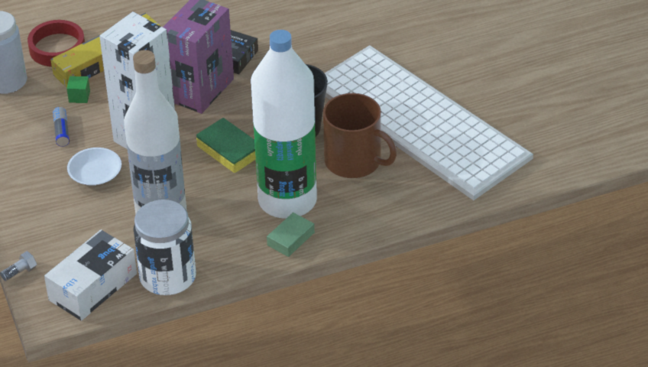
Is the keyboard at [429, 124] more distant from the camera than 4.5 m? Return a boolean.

false

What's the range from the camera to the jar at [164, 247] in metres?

2.50 m

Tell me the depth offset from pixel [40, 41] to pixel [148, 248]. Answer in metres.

-0.48 m

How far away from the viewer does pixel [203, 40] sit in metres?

2.77 m

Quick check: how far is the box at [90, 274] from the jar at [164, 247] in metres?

0.12 m

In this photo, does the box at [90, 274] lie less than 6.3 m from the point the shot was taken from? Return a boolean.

true

